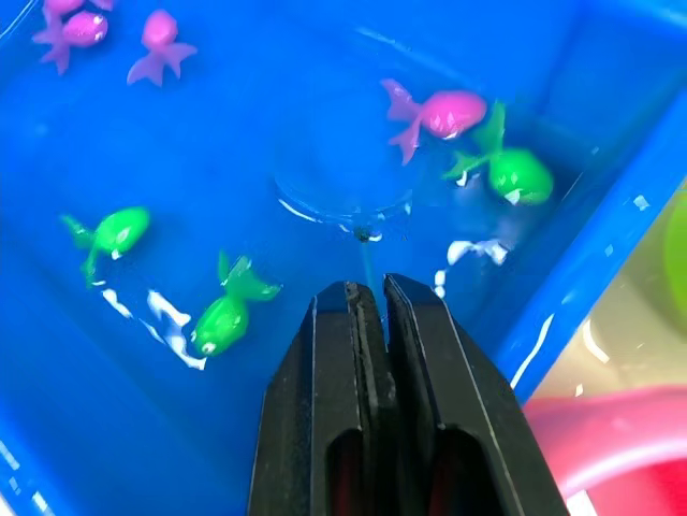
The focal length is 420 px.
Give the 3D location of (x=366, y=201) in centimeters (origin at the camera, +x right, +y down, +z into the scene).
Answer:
(0.9, -2.1, 17.3)

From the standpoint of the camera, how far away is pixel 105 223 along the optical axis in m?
0.17

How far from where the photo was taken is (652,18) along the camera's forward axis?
0.13m

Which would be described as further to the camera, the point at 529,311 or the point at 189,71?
the point at 189,71

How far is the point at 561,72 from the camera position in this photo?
0.514 feet

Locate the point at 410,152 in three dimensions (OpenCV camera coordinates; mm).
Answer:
(28, -42, 176)

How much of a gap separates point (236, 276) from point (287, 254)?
22mm

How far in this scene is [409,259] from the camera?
6.49 inches

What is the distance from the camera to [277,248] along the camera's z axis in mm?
169

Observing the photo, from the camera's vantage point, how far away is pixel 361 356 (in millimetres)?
67

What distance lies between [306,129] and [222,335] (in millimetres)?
96

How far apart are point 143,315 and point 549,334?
0.485 ft

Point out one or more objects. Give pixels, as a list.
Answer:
- small round net (344,199)

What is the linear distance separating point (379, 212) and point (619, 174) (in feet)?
0.28

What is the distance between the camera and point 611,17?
13.4cm

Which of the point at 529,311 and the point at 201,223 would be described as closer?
the point at 529,311

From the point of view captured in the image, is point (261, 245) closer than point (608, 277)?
No

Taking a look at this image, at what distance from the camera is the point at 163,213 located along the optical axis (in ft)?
0.59
